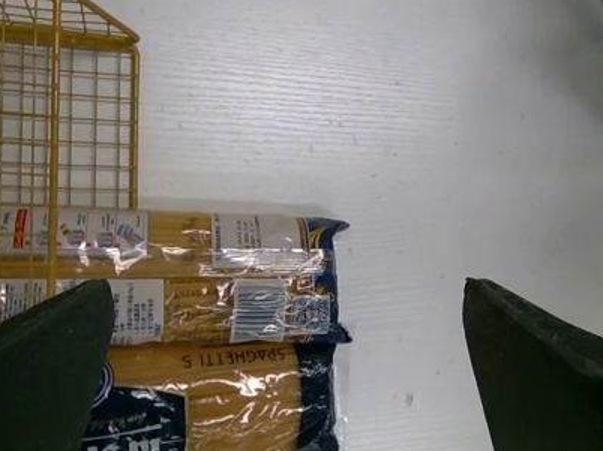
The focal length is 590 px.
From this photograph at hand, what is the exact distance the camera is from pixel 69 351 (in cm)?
12.4

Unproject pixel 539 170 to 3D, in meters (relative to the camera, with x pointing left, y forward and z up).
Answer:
(-0.172, 0.422, 0.040)

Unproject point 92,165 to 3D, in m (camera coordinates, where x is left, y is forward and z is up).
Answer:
(0.118, 0.332, 0.034)

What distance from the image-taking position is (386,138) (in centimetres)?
38.7

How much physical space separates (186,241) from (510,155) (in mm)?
240

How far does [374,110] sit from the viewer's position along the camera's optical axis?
1.263ft

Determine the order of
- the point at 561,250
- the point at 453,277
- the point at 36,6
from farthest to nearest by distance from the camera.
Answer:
1. the point at 561,250
2. the point at 453,277
3. the point at 36,6

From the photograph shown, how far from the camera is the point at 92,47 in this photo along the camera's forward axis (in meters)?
0.333

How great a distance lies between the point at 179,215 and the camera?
12.64 inches

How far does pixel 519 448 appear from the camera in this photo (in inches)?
4.39

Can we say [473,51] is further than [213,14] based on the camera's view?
Yes

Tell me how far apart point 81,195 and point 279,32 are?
0.156 metres

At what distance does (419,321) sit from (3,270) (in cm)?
24.9

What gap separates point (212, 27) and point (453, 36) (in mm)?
167

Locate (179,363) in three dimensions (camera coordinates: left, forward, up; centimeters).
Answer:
(6.5, 31.2, -7.3)

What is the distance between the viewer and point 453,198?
400 mm

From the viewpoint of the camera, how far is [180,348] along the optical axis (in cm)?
31.7

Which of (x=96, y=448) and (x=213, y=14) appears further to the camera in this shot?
(x=213, y=14)

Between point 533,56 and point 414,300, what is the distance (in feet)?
0.656

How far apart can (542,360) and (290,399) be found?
0.799 ft

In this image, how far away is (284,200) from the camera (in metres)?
0.365

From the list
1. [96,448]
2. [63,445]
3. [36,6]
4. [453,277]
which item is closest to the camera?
[63,445]

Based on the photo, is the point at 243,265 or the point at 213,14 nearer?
the point at 243,265
